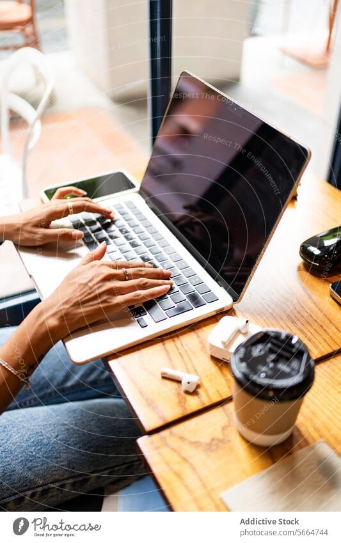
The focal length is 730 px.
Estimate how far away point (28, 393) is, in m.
0.91
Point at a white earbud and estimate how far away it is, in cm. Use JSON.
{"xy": [182, 378], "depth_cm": 71.3}
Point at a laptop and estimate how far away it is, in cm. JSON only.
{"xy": [185, 217], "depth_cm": 87.1}
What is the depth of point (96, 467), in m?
0.81
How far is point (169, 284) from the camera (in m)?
0.80
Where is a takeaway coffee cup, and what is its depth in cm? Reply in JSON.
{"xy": [269, 385], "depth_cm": 62.0}
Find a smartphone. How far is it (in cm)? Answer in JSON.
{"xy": [98, 186], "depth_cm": 98.0}
